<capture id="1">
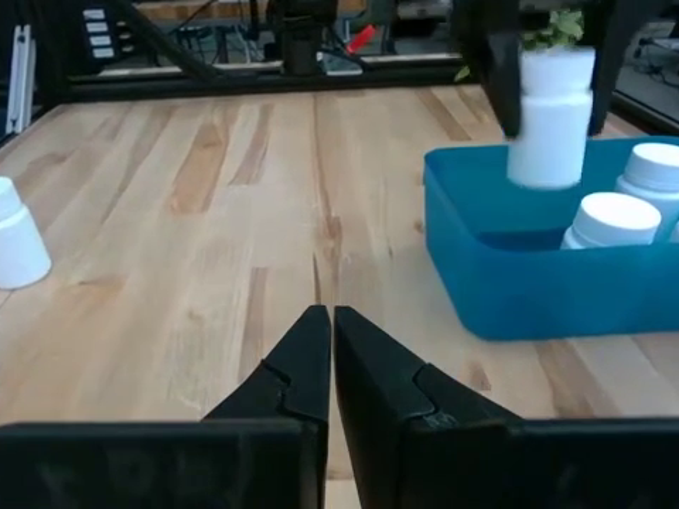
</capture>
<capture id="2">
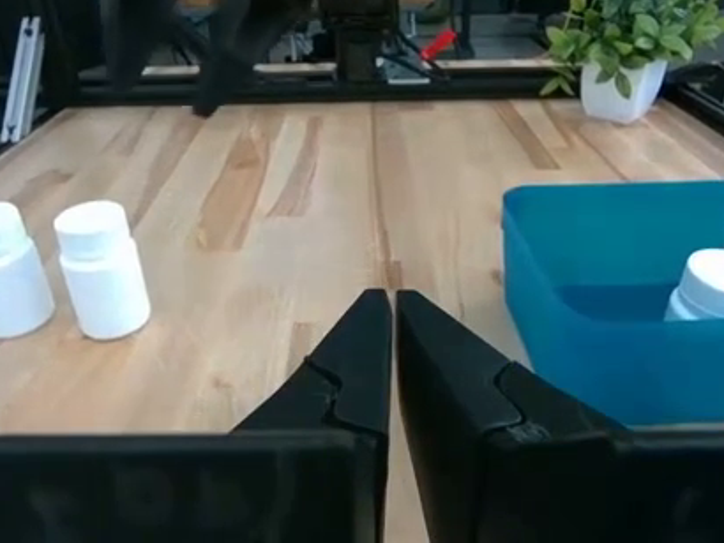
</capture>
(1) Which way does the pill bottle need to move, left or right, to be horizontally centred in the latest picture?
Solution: right
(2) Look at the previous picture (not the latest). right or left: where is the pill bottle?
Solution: right
